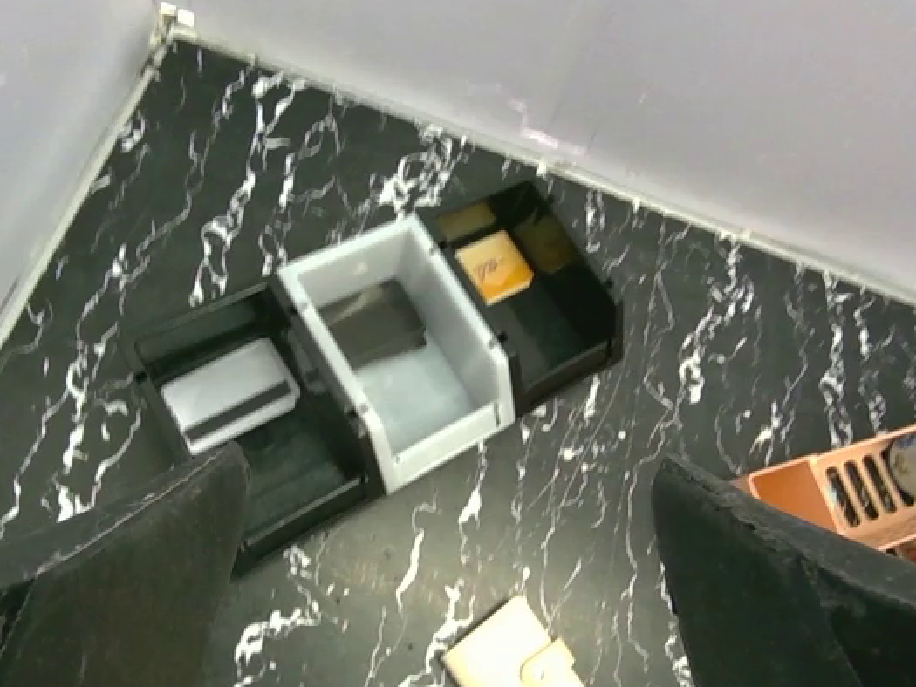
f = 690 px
If the image were rotated 180 degrees, which side of the dark card seen at (x=370, y=325) would the silvery card seen at (x=229, y=396) be on, left or right? -> right
As the wrist camera sees it, which direction, right or left, takes the gripper away from contact with the dark card seen at (x=370, y=325)? -> right
Looking at a transparency of this image from its reverse side, is the silvery card seen at (x=229, y=396) to the left or right? -> right
